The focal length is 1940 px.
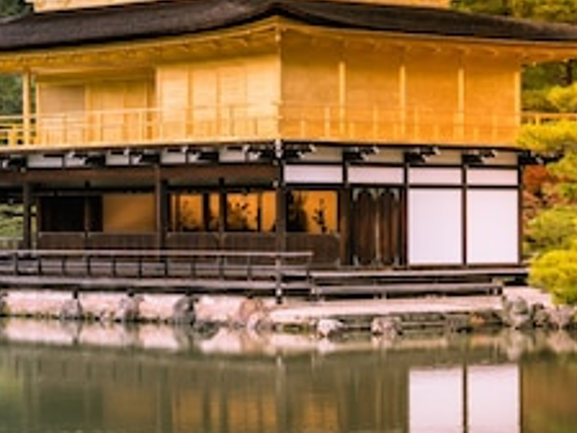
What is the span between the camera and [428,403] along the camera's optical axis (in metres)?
21.0

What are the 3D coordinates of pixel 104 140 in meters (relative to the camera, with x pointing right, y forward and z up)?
(-3.55, 37.34, 1.46)

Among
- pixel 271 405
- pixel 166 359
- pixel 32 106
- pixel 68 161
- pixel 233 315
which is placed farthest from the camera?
pixel 32 106

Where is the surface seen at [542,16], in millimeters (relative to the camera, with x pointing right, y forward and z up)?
(5721, 44261, 4517)

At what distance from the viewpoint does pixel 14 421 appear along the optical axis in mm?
19468

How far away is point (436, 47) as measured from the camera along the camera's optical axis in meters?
37.1

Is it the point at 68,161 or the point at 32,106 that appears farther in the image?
the point at 32,106

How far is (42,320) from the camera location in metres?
34.3

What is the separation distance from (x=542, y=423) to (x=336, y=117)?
16.8 m

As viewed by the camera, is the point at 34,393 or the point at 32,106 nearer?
the point at 34,393

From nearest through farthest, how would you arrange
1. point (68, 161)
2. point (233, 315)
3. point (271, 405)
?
point (271, 405)
point (233, 315)
point (68, 161)

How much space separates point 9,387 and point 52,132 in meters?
16.5

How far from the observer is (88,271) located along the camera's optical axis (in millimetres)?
35743

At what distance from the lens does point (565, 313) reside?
3221 centimetres

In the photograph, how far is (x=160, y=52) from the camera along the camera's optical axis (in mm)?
37011

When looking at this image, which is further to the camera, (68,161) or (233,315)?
(68,161)

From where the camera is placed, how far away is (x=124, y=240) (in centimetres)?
3745

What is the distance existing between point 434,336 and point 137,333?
4.73 m

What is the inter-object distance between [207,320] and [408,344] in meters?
4.70

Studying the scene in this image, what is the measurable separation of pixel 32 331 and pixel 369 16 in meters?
8.88

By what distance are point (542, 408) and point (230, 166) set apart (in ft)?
50.0

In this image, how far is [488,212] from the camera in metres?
37.1

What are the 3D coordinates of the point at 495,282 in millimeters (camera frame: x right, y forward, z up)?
(3726, 35475, -1177)
